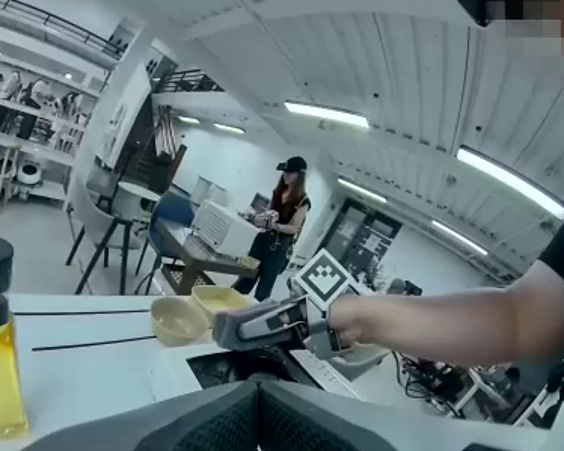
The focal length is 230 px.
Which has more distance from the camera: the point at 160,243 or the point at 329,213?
the point at 329,213
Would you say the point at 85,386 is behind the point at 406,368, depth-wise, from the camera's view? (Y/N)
N
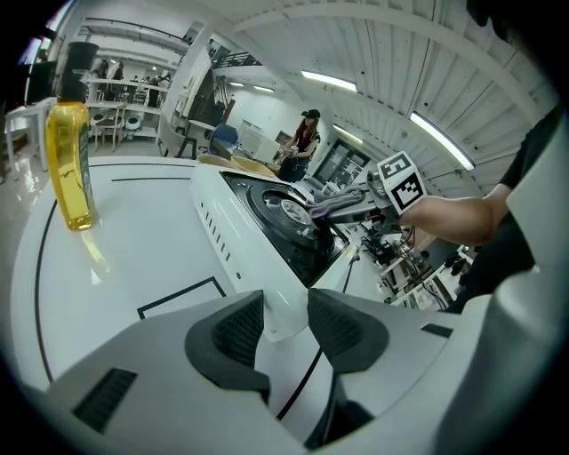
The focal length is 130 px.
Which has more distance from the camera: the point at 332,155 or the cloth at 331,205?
the point at 332,155
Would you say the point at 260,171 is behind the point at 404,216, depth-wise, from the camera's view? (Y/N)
Y
